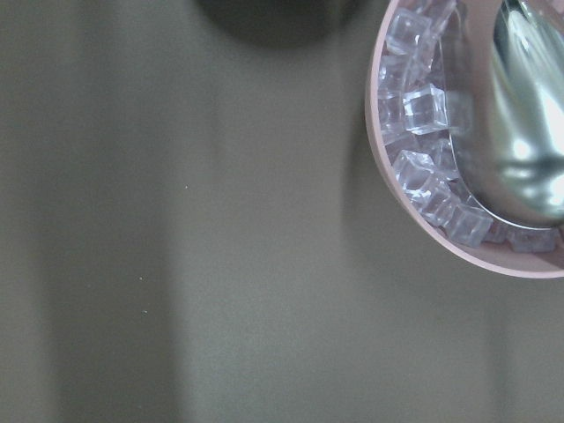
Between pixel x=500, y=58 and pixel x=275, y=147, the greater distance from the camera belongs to pixel x=275, y=147.
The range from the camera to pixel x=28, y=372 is 301 millimeters.
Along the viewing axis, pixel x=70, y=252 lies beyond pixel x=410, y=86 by 46 millimeters.
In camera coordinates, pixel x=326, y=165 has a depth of 308 millimeters.
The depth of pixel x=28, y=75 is 283 millimeters.
